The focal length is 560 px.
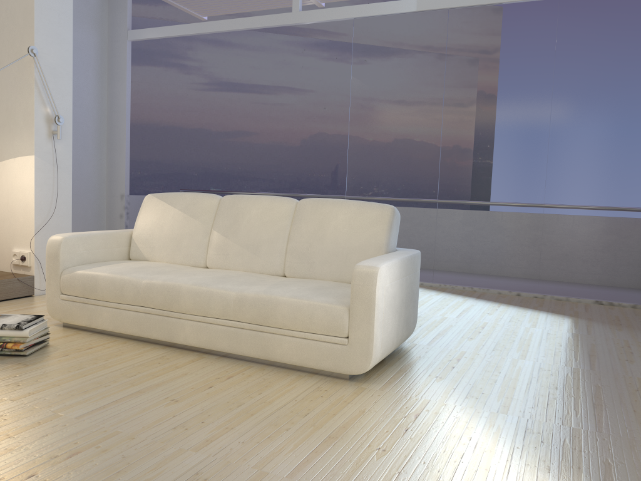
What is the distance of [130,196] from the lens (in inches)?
288

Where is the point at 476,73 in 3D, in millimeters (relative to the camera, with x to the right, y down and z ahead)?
(1505, -1608, 5349)

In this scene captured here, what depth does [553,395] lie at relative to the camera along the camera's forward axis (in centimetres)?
256

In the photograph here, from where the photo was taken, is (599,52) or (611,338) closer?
(611,338)

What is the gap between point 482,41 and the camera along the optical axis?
209 inches

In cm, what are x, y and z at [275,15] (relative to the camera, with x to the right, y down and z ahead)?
(-51, -250, 619)

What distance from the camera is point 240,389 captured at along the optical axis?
2.47m

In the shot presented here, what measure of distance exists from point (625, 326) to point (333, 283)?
2.43 m

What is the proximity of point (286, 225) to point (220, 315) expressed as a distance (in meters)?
0.78

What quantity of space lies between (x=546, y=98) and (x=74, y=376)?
4535mm

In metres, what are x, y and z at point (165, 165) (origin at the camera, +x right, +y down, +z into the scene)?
(-2.95, -1.44, 10.58)

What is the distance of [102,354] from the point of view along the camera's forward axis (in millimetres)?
2892

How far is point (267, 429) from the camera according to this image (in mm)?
2059

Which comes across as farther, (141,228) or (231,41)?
(231,41)

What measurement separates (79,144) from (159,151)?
143 inches

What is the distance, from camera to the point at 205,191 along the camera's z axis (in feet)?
26.6

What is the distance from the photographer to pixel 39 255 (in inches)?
171

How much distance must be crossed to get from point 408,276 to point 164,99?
868 centimetres

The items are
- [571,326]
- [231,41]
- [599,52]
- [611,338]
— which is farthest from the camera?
[231,41]

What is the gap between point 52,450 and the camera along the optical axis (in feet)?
6.00

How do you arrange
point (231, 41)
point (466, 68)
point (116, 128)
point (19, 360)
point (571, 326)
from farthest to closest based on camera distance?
point (231, 41), point (116, 128), point (466, 68), point (571, 326), point (19, 360)

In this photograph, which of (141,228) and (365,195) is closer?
(141,228)

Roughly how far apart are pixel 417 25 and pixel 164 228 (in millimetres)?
3410
